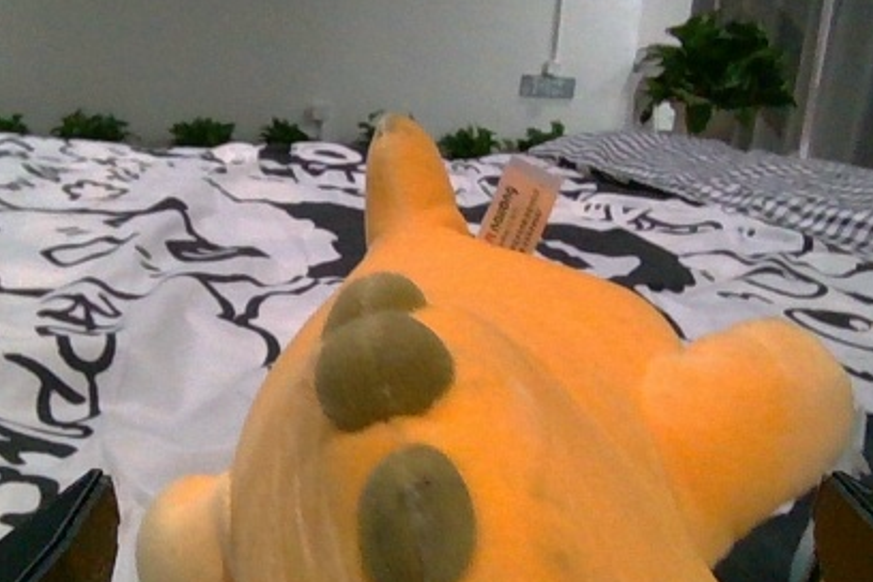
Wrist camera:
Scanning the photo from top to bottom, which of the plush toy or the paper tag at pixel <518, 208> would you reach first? the paper tag
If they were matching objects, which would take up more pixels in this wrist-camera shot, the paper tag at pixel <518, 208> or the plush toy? the plush toy
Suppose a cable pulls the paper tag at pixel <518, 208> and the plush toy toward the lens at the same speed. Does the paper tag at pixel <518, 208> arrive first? no
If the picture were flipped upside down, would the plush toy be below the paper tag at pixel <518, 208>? no
